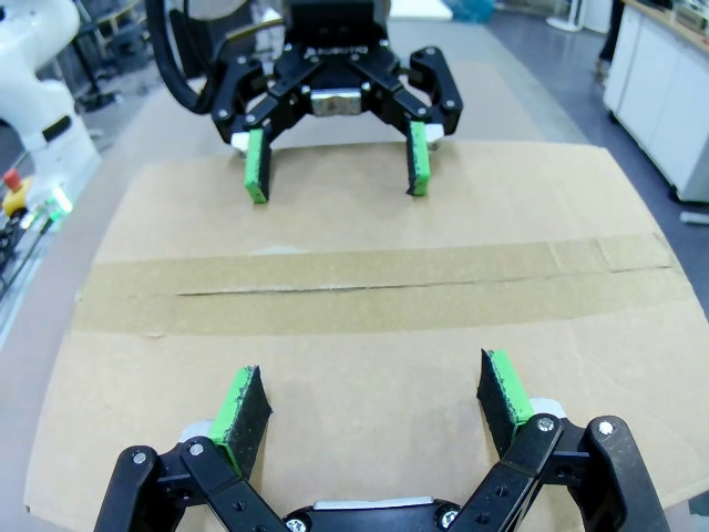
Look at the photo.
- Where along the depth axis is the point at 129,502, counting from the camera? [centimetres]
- About 7.7 cm.
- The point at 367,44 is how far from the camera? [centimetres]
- About 24.3 cm.
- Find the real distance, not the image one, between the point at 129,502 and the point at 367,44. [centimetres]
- About 27.8 cm.
